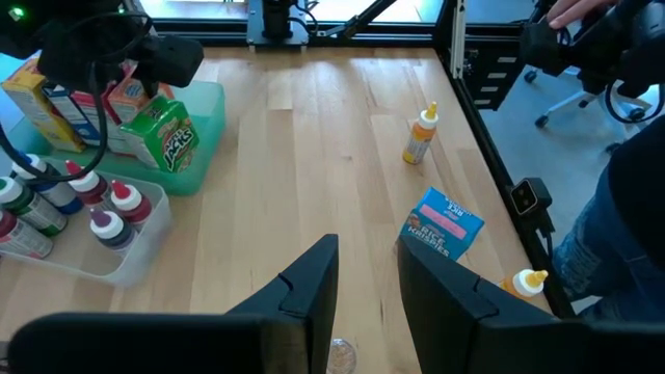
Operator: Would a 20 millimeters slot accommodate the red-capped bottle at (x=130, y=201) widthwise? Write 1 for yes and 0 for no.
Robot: 0
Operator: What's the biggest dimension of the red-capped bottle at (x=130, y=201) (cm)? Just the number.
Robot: 5.6
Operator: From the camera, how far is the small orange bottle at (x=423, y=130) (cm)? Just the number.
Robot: 50.6
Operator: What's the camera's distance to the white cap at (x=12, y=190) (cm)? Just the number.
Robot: 37.9
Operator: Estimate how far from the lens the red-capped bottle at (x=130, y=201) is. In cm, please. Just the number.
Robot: 38.2
